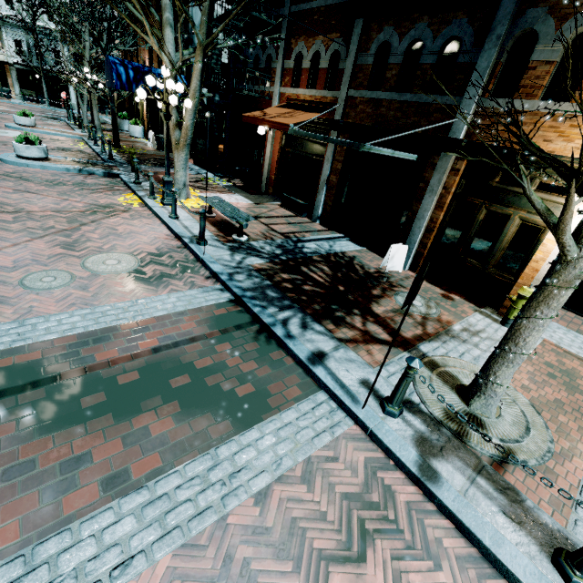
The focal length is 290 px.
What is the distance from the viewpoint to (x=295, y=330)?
16.2 feet

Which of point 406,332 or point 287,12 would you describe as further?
point 287,12

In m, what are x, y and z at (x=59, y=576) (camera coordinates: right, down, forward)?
(-1.67, 2.04, 2.09)

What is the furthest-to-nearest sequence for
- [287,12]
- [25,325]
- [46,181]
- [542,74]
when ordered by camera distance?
[287,12] > [46,181] > [542,74] > [25,325]

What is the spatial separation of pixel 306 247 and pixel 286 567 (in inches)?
280

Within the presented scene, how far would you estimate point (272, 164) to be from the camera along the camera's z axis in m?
13.4

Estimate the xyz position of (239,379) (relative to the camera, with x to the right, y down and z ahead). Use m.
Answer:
(-0.71, 1.19, 3.96)

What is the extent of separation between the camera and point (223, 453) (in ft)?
10.0

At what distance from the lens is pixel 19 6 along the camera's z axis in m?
28.4

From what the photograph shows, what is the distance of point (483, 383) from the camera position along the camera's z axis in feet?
12.9

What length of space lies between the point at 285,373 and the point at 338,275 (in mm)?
3625

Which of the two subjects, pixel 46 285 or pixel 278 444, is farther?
pixel 46 285

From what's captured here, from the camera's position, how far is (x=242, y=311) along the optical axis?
17.6 ft

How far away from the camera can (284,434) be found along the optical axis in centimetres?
338

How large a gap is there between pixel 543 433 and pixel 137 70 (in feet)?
62.3

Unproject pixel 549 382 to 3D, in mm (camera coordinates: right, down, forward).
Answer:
(4454, 1563, 5027)

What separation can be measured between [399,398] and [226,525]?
2.30 metres

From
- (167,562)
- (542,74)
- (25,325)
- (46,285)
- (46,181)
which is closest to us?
(167,562)

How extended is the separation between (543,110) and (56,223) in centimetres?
1088

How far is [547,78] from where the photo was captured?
565 cm

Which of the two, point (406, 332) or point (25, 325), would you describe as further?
point (406, 332)

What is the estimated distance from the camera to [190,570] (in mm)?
2236

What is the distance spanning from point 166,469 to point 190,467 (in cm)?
23
